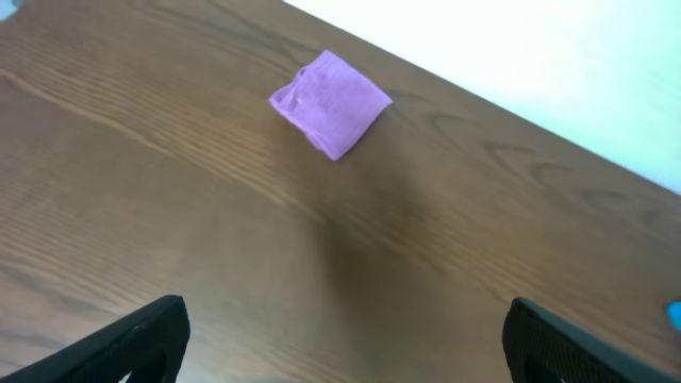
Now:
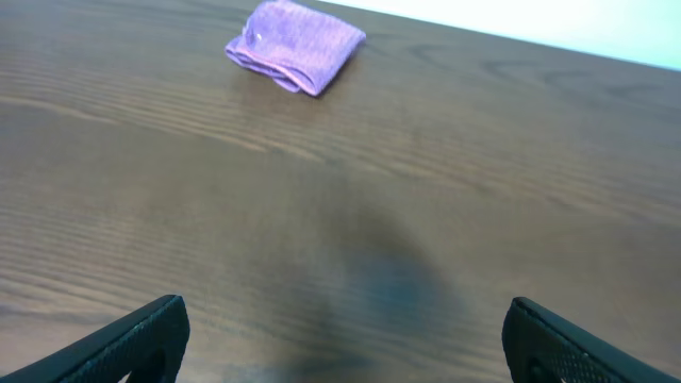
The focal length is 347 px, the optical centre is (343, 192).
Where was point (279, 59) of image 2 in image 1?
[312, 125]
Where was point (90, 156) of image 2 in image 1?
[152, 186]
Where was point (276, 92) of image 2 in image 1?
[304, 145]
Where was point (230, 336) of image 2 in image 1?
[235, 355]
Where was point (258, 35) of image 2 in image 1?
[299, 100]
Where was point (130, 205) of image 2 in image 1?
[178, 238]
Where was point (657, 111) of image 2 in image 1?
[614, 222]
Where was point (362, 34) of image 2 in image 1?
[389, 101]
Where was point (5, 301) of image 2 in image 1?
[93, 300]
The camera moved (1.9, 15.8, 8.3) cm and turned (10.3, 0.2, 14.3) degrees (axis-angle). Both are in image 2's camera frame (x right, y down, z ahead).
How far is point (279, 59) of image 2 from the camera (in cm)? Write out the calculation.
Match in image 1: (312, 125)
Lens distortion: small
Without the rotation = (312, 125) rotated by (-10.3, -0.2, -14.3) degrees = (304, 197)
Shift in y = 197 - 59 = 138 px
Pixels from centre = 197 - 192 = 5 px
Depth = (focal length · move down - pixels from centre · move ahead) / shift = (347 · 15.8 - 5 · 8.3) / 138 = (5482.6 - 41.5) / 138 = 5441.1 / 138 = 39.4 cm
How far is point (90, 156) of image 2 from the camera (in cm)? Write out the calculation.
Match in image 1: (152, 186)
Lens distortion: small
Without the rotation = (152, 186) rotated by (-10.3, -0.2, -14.3) degrees = (158, 298)
Shift in y = 298 - 156 = 142 px
Pixels from centre = 298 - 192 = 106 px
Depth = (focal length · move down - pixels from centre · move ahead) / shift = (347 · 15.8 - 106 · 8.3) / 142 = (5482.6 - 879.8) / 142 = 4602.8 / 142 = 32.4 cm
